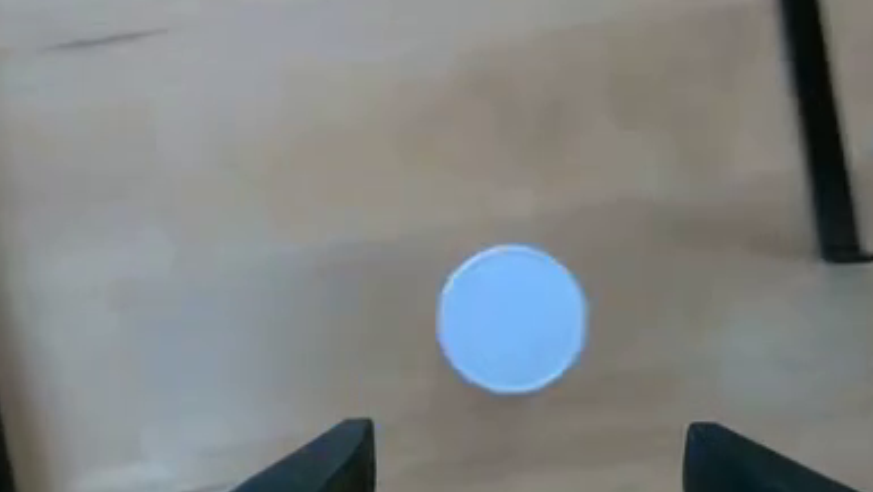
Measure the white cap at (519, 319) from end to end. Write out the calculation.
Real span ~ 2.6 cm
Edge pixels: (438, 319), (586, 319)
Apparent span = 586 - 438 = 148 px
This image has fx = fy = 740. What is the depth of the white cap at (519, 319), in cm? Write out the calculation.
Distance = focal length * real span / apparent span = 740 * 2.6 / 148 = 13.0 cm
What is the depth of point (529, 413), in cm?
19.7
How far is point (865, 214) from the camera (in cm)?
19.9
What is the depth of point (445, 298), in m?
0.13
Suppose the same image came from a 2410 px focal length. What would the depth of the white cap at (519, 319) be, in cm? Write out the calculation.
Distance = focal length * real span / apparent span = 2410 * 2.6 / 148 = 42.3 cm
